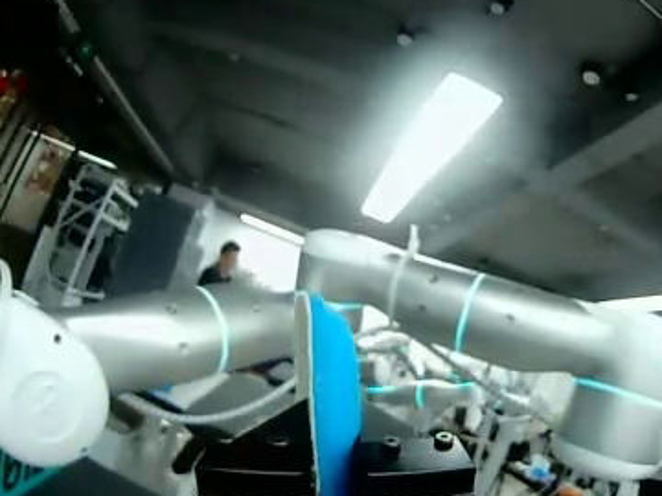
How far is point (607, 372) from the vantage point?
31.0 centimetres

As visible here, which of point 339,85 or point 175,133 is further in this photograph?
point 175,133

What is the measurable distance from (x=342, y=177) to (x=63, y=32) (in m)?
3.086

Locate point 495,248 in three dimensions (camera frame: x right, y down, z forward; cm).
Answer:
(182.8, -0.1, 406.3)

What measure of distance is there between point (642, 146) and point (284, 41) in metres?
2.340

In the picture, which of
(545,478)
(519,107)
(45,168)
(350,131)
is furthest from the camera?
(45,168)

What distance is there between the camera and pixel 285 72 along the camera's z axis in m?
2.698

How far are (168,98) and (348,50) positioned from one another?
2.023 meters

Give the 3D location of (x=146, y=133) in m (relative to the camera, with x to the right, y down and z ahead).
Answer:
(-1.878, -1.186, 3.532)

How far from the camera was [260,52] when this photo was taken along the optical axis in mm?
2564

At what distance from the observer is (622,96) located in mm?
1571

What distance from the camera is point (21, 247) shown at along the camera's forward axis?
3.269m

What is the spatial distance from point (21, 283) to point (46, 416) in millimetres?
4461

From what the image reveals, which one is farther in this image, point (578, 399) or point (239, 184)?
point (239, 184)

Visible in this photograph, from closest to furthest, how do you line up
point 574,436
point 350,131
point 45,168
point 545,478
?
point 574,436 → point 545,478 → point 350,131 → point 45,168

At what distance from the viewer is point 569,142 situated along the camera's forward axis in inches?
83.09

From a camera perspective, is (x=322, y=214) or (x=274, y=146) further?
(x=322, y=214)

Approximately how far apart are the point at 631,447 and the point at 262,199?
4.607 metres

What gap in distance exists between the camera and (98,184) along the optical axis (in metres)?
3.740

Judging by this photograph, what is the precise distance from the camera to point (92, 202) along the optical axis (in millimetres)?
3619

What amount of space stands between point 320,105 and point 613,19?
87.10 inches

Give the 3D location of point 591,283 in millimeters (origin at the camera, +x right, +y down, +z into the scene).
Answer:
(2984, 382, 3736)

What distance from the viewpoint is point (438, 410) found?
1.338 meters
